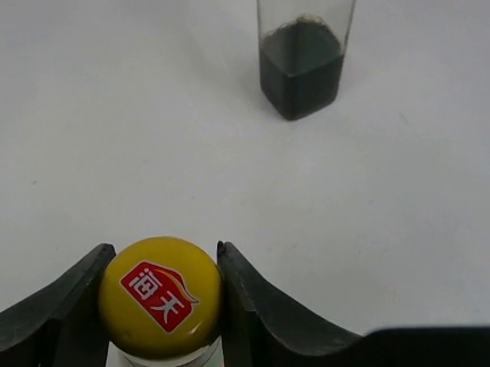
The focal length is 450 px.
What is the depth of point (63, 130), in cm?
41.6
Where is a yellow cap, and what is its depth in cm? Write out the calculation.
Pixel: (159, 302)
Edge pixels: (160, 238), (160, 359)
Apparent size = 359 - 238 = 121 px
True size: about 3.3 cm
Distance = focal length * true size / apparent size = 450 * 3.3 / 121 = 12.3 cm
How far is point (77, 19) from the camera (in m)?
0.486
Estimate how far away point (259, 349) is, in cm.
7.0
